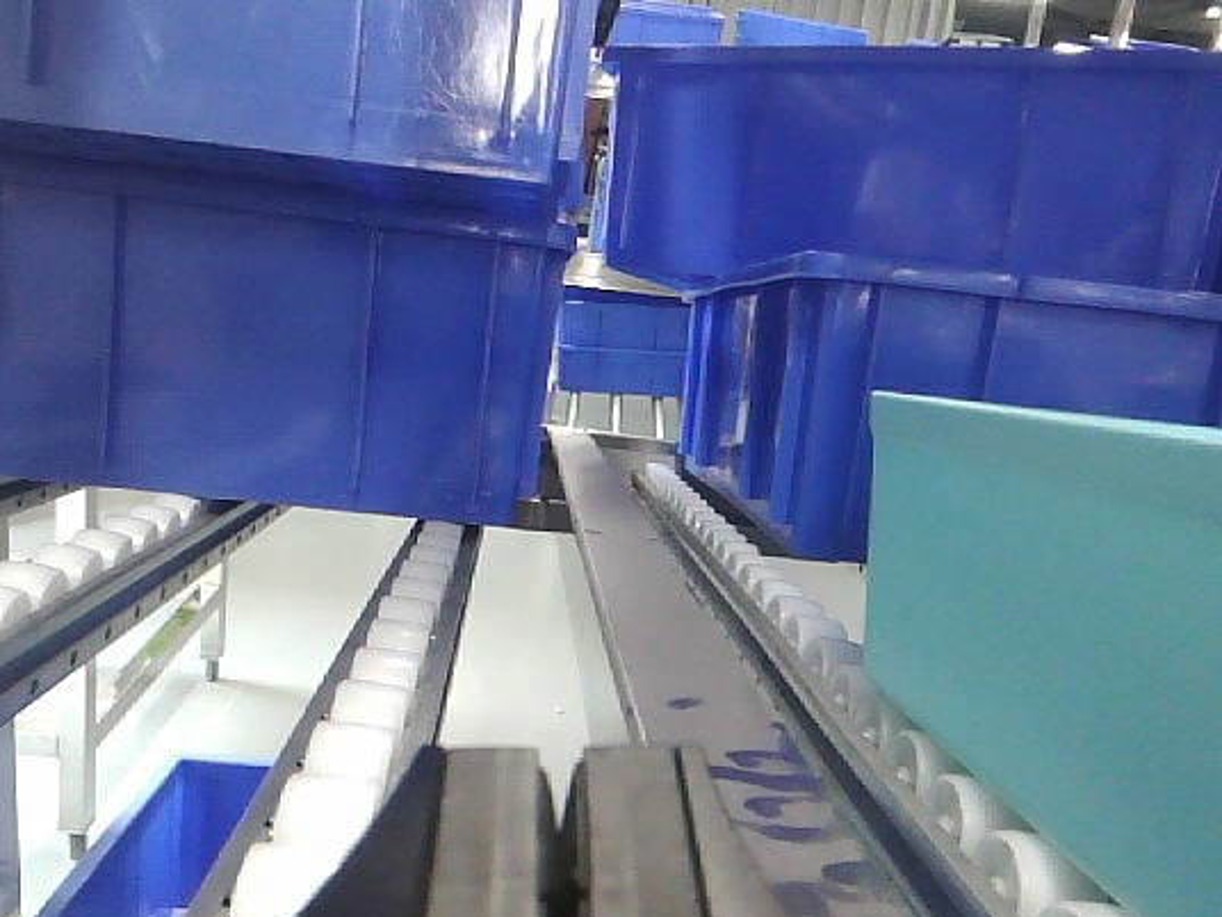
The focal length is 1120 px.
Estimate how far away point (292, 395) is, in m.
0.622
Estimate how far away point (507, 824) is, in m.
0.097
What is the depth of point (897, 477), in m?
0.390
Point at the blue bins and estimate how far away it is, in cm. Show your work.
Pixel: (247, 318)
Edges: (209, 497), (243, 182)
Apparent size = sqrt((243 - 209)**2 + (497 - 182)**2) = 317 px
True size ~ 17.3 cm
Distance from the camera = focal length * true size / apparent size = 1120 * 17.3 / 317 = 61.1 cm
